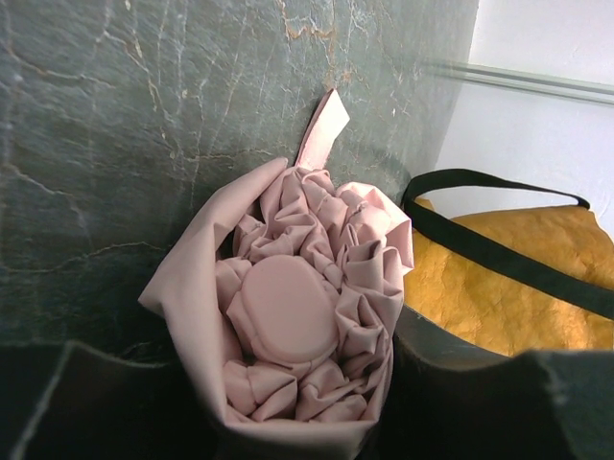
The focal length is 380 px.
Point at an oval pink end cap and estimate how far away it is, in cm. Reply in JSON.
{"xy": [286, 309], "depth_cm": 8.5}
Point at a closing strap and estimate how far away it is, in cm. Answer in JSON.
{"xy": [323, 129], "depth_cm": 16.7}
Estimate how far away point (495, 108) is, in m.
0.80
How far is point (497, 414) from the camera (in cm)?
4.1
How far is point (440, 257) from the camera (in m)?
0.45
